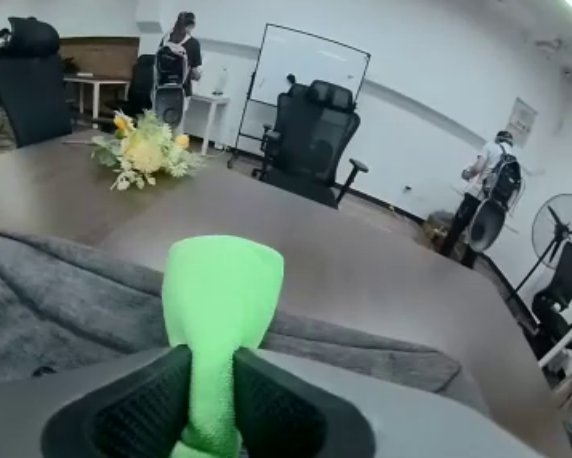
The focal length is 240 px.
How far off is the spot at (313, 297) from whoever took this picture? 292 mm
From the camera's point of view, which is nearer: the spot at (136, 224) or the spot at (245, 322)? the spot at (245, 322)
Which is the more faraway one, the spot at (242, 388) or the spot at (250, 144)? the spot at (250, 144)
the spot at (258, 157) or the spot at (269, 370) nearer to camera the spot at (269, 370)
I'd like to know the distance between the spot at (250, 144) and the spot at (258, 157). 211 mm
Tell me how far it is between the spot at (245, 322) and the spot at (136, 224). 249 mm
